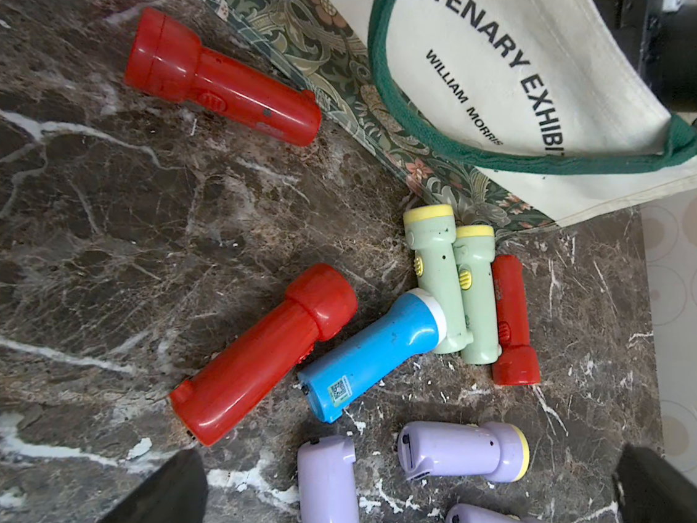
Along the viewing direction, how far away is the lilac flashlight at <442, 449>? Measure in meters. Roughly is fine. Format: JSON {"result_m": 0.32}
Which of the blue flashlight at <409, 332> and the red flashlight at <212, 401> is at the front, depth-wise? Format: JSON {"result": "red flashlight"}
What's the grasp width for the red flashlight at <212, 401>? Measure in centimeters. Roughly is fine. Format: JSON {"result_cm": 3}
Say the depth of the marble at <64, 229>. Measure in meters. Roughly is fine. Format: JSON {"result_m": 0.23}
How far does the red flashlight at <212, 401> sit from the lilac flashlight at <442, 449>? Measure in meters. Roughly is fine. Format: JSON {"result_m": 0.18}
